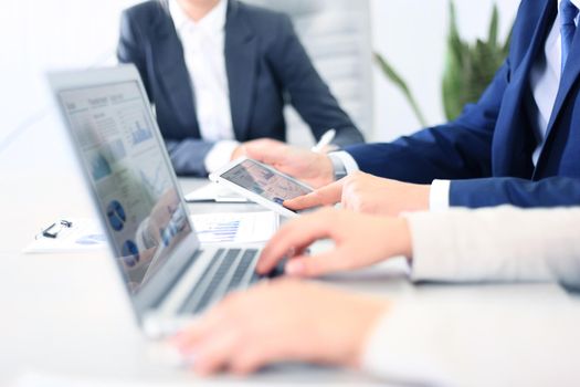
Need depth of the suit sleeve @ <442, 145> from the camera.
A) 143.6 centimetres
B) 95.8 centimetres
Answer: A)
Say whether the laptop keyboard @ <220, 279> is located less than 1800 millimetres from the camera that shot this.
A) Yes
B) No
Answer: A)
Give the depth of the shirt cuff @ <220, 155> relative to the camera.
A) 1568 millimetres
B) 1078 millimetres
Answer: A)
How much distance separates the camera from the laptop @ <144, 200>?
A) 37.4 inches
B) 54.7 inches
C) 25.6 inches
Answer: A)
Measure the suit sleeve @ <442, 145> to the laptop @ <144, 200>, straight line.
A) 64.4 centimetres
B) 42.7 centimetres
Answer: A)
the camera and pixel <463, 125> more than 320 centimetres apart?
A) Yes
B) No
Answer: B)
